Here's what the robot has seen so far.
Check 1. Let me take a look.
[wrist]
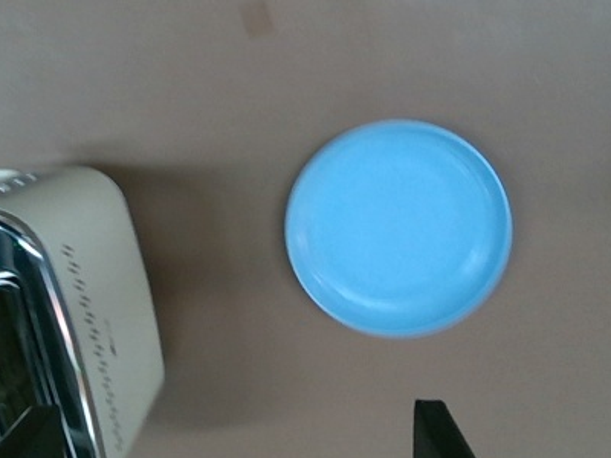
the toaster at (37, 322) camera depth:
39.6 cm.
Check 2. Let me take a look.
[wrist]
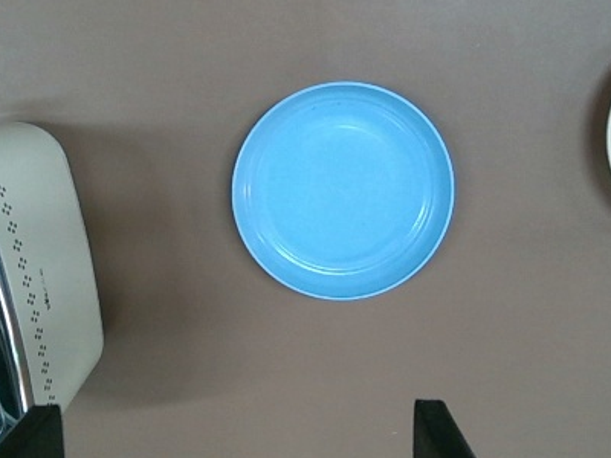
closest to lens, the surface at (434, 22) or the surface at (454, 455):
The surface at (454, 455).
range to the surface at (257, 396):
60.2 cm.
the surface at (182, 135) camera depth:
53.6 cm.
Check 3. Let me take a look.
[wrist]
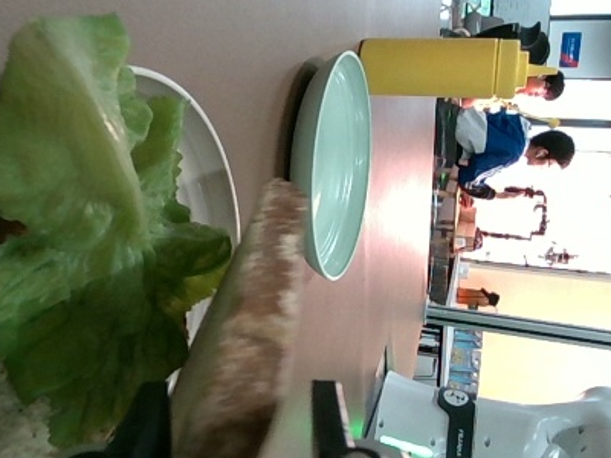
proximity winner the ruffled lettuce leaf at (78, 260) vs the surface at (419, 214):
The ruffled lettuce leaf at (78, 260).
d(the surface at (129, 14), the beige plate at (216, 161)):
7.9 cm.
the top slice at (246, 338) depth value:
15.8 cm.
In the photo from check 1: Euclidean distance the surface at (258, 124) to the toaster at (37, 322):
25.3 cm.
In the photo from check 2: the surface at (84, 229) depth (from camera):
52.9 cm.
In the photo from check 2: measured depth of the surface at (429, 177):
54.3 cm.
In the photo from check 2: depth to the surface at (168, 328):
58.1 cm.
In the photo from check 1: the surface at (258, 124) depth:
53.5 cm.
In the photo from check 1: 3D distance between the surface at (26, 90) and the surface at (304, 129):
26.1 cm.
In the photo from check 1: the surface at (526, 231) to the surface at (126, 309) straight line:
36.5 cm.
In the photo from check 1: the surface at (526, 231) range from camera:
55.6 cm.
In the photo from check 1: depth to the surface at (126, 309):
49.5 cm.
